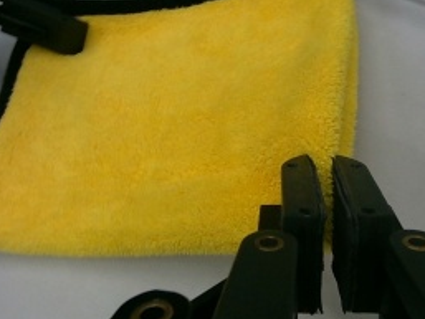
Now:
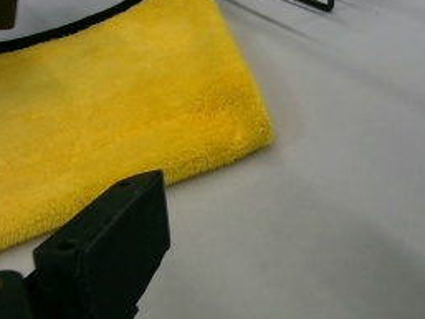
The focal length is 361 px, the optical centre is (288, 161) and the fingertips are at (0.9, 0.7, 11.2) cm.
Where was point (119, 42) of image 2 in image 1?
[227, 34]
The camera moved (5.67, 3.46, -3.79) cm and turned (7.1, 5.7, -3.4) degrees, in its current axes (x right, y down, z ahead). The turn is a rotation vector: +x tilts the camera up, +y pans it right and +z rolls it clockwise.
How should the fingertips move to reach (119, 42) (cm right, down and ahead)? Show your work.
Match in image 1: (227, 34)
Lens distortion: small
Corrected for the turn = (227, 34) rotated by (-7.1, -5.7, 3.4) degrees = (198, 76)
Disparity in x = 198 - 119 = 79 px
Pixels from centre = 198 - 288 = -90 px
Depth = (focal length * move right - pixels from centre * move ahead) / disparity = (361 * 5.67 - (-90) * (-3.79)) / 79 = (2046.87 - 341.1) / 79 = 1705.77 / 79 = 21.6 cm
Right of the camera = (x - centre x) * depth / focal length = (119 - 288) * 21.6 / 361 = -10.1 cm
Down from the camera = (y - centre y) * depth / focal length = (42 - 161) * 21.6 / 361 = -7.1 cm
From the fingertips = (right, down, depth) - fingertips = (-10.1, -7.1, 21.6) - (0.9, 0.7, 11.2) = (-11.0, -7.8, 10.4) cm
If I closed now, would that point be between the fingertips? no
